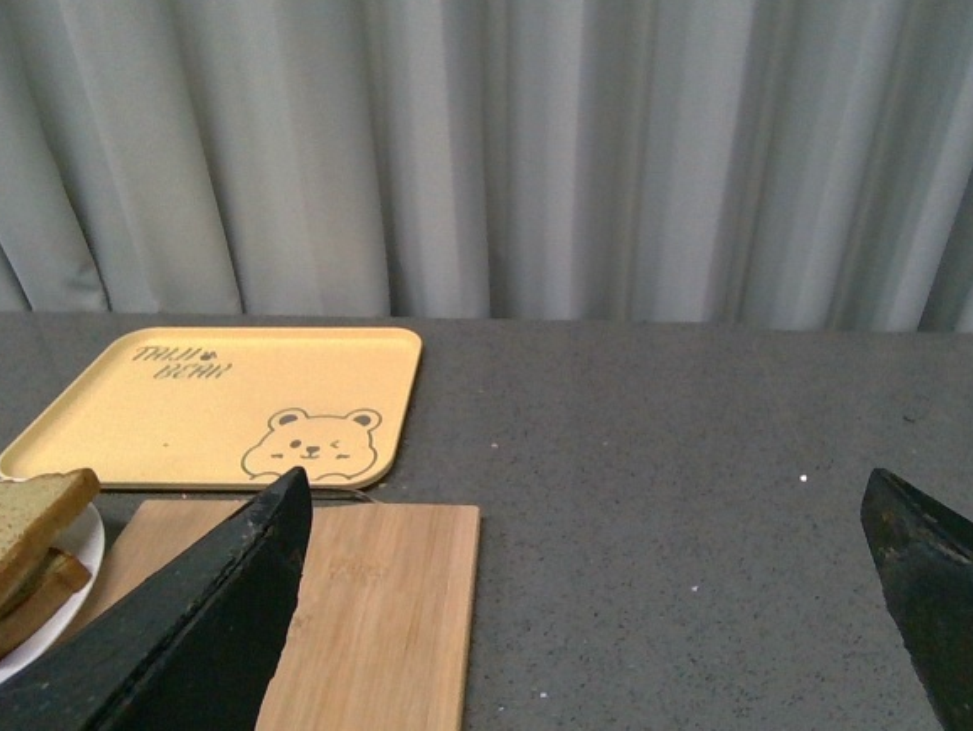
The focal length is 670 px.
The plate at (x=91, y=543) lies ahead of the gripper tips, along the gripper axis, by 0.221 m.
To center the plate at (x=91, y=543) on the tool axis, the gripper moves 0.278 m left and 0.254 m down.
